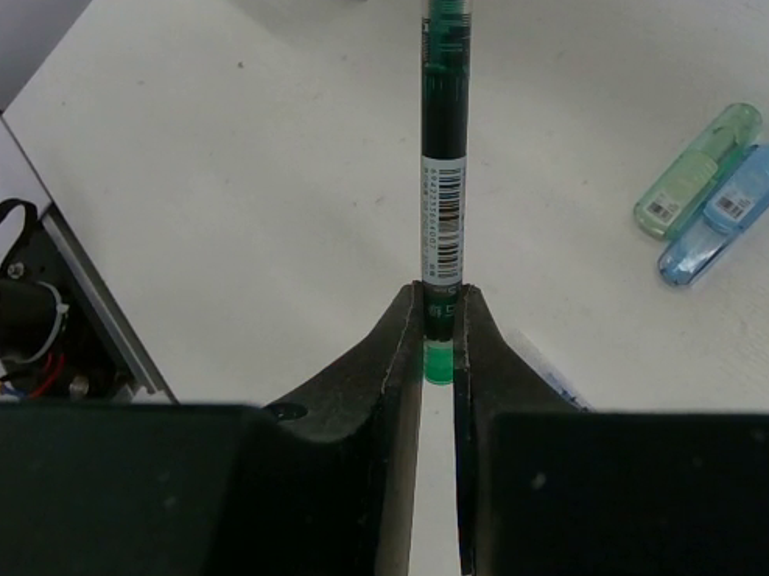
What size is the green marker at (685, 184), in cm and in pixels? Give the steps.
Physical size ≈ 8.7 cm
Opposite edges: (646, 232), (751, 107)
Size in the image = √((751 − 646)² + (232 − 107)²) = 163 px
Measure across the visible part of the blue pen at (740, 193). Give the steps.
Physical size ≈ 2.3 cm
Opposite edges: (726, 181), (761, 211)
Size in the image = √((761 − 726)² + (211 − 181)²) = 46 px
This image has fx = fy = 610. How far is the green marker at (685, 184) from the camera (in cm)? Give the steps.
Depth = focal length × physical size ÷ size in the image = 610 × 8.7 ÷ 163 = 32.6 cm
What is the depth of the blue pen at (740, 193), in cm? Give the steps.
Depth = focal length × physical size ÷ size in the image = 610 × 2.3 ÷ 46 = 30.5 cm
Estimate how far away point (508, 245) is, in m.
0.365
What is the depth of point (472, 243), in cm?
37.5
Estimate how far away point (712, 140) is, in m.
0.324
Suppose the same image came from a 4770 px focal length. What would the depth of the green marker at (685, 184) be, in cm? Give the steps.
Depth = focal length × physical size ÷ size in the image = 4770 × 8.7 ÷ 163 = 254.6 cm
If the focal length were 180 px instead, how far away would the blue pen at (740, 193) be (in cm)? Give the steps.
Depth = focal length × physical size ÷ size in the image = 180 × 2.3 ÷ 46 = 9.0 cm
